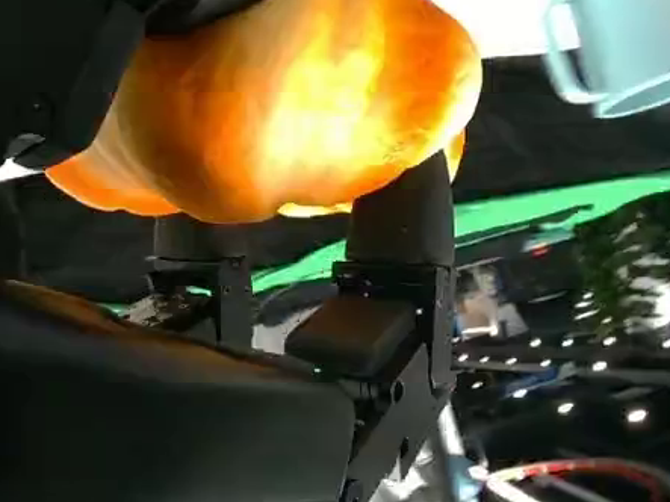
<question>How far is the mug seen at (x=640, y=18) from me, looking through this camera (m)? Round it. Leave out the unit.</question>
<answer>0.32</answer>
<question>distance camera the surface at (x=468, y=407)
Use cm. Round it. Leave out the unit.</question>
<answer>458</answer>
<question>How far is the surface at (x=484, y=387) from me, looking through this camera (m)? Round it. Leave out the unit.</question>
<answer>4.53</answer>
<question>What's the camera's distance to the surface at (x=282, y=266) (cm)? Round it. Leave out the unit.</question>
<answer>75</answer>
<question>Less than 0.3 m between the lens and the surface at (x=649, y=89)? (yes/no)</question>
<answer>No</answer>
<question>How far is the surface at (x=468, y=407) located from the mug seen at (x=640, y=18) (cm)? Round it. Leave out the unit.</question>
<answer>455</answer>
